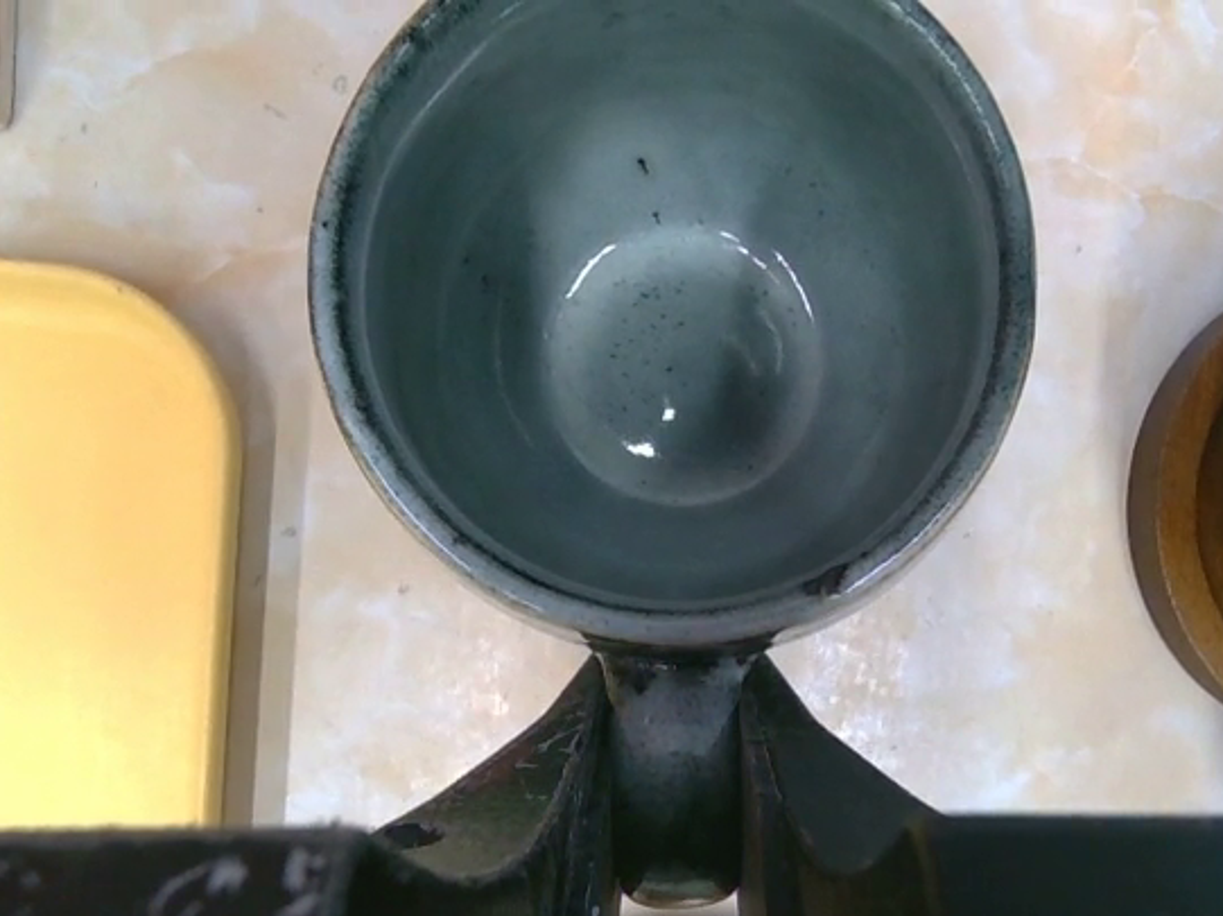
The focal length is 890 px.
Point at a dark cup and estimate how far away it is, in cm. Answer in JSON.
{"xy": [672, 277], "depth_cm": 13.2}
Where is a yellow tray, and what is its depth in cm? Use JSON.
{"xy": [109, 408], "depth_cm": 17.8}
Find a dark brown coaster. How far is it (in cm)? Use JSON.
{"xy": [1215, 620], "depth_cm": 19.0}
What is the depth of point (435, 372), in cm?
11.5
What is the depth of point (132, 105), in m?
0.179
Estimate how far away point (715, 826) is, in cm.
11.7
